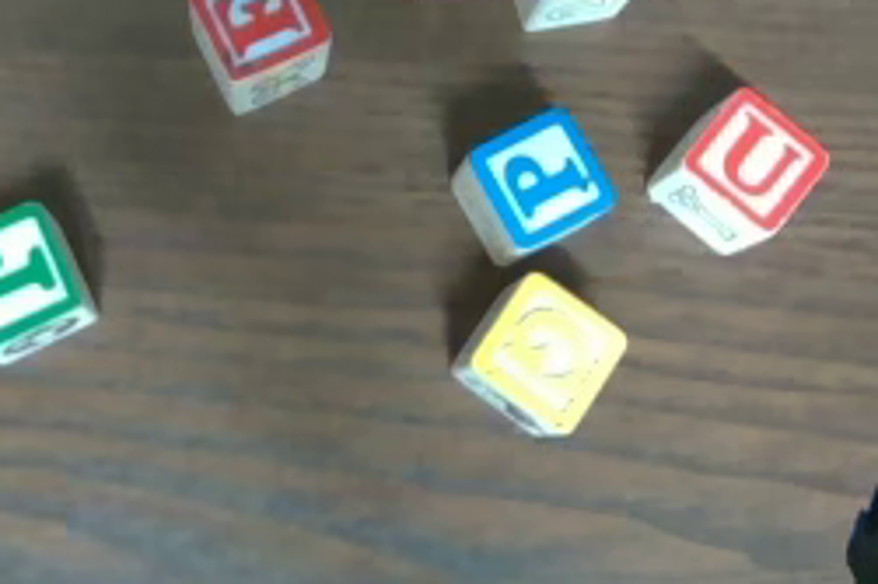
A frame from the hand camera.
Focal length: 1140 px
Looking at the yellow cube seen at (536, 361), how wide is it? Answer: For the yellow cube seen at (536, 361), the width is 33 millimetres.
